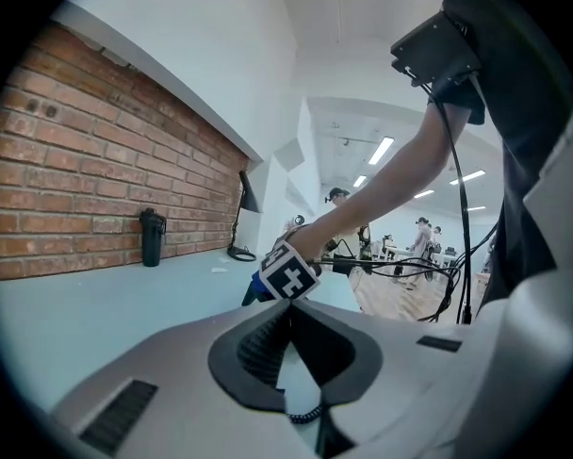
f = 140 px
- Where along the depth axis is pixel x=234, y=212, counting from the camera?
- 96.2 cm.
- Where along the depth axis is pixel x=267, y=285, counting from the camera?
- 18.3 cm.
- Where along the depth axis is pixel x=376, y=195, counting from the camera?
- 21.9 cm.
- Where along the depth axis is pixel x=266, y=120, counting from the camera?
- 83.4 cm.
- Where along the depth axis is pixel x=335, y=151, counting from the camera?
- 330.2 cm.
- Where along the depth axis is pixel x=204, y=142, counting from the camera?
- 58.9 cm.
